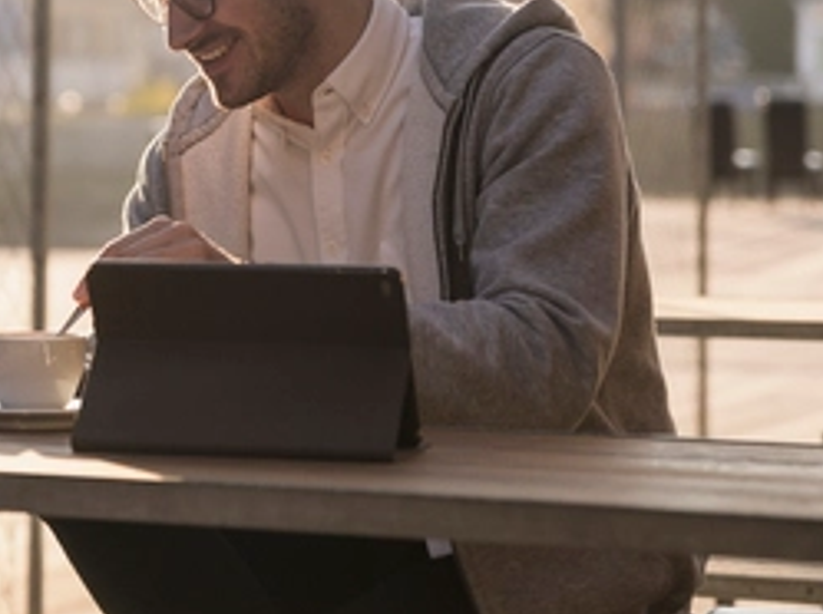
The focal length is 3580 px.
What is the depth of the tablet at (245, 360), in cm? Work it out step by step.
Edges: (89, 367), (414, 374)
Actual span ≈ 25.4 cm
Apparent span = √((414 - 89)² + (374 - 367)²) = 325 px
Depth = focal length × actual span / apparent span = 3580 × 25.4 / 325 = 279.8 cm
